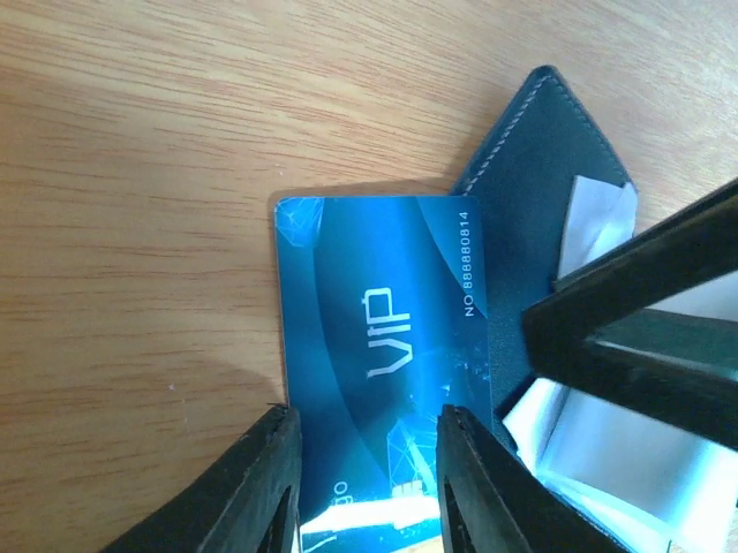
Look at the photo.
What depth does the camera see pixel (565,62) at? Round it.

6 in.

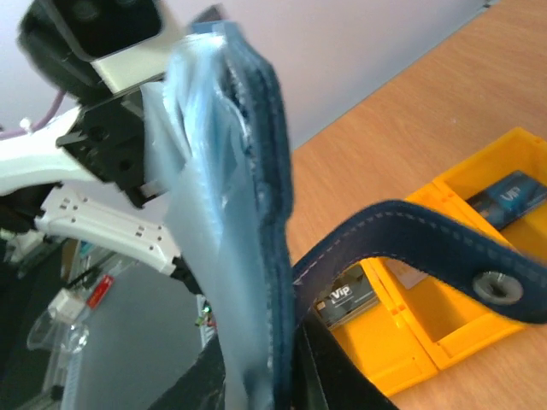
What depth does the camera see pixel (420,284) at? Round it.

17 in.

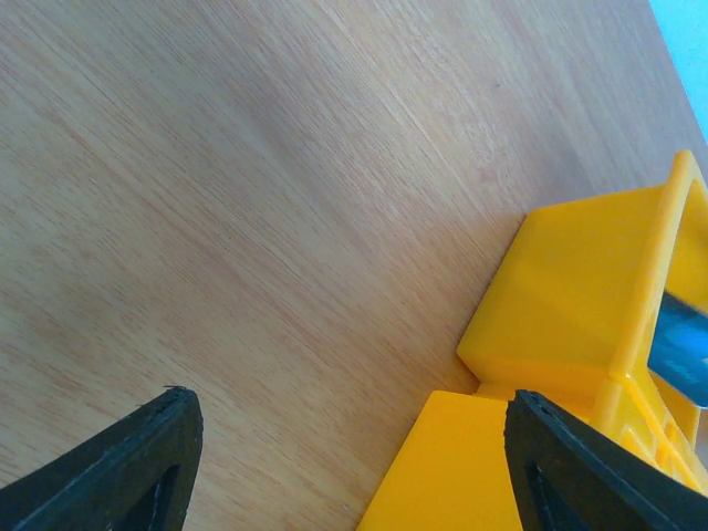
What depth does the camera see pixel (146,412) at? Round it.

3 in.

